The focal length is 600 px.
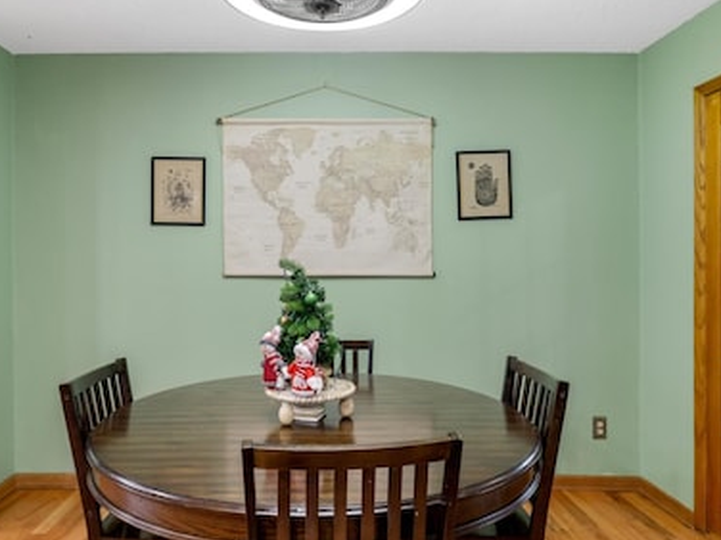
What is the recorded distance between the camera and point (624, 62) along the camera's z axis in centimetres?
356

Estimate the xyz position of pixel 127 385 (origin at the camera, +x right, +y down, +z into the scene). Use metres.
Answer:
(-0.94, 0.46, 2.33)

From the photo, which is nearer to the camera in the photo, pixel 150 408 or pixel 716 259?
pixel 150 408

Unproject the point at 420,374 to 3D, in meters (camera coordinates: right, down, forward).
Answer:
(0.33, 0.60, 3.47)

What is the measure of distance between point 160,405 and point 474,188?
2150mm

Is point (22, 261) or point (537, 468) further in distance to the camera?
point (22, 261)

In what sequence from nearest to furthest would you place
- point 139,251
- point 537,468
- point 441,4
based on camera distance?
point 537,468 → point 441,4 → point 139,251

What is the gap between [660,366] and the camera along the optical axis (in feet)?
11.2

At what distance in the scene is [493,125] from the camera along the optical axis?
11.5 ft

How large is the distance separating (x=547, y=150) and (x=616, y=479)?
6.29ft

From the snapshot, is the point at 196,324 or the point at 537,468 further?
the point at 196,324

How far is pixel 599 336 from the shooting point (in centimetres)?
355

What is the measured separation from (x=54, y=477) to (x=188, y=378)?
0.95 m

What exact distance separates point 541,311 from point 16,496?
3.13 meters

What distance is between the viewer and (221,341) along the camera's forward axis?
11.1ft

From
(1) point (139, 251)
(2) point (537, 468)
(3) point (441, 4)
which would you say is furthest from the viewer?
(1) point (139, 251)

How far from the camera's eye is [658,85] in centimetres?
338

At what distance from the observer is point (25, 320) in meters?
3.30

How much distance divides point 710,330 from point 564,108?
142 centimetres

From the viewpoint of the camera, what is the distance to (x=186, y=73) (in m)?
3.36

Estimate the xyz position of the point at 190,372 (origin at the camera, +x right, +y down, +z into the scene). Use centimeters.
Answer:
(-99, 59, 338)

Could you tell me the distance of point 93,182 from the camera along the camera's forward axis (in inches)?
131

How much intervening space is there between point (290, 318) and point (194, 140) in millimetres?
1803
